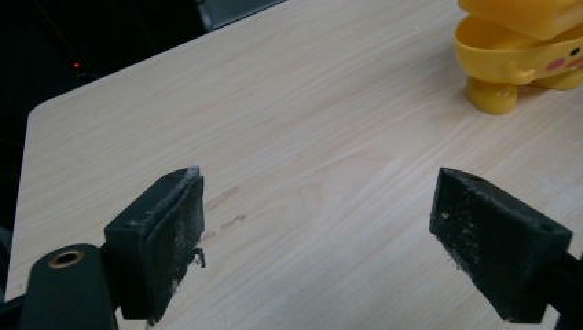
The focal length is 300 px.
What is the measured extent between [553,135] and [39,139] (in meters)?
0.489

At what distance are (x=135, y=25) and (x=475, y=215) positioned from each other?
1.155 m

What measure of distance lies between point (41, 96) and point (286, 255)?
1182 millimetres

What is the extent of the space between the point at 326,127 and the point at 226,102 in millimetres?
119

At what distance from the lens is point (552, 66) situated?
0.655 feet

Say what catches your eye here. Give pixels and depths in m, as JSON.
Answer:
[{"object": "toy", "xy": [523, 51], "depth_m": 0.190}]

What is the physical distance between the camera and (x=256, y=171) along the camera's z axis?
24.4 centimetres

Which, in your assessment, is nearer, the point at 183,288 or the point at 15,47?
the point at 183,288

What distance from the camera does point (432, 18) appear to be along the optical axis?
0.358 m

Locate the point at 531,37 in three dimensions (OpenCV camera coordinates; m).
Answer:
(0.154, -0.082, 0.191)

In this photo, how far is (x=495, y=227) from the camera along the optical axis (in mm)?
74

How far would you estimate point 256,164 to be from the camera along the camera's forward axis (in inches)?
9.78

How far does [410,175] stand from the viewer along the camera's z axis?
0.700ft

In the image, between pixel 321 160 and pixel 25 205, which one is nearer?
pixel 321 160

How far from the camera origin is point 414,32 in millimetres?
342

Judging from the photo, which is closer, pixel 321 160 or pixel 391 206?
pixel 391 206

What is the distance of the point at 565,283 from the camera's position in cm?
6.3

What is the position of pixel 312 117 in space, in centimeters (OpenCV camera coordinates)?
(1.9, -4.4, 27.4)
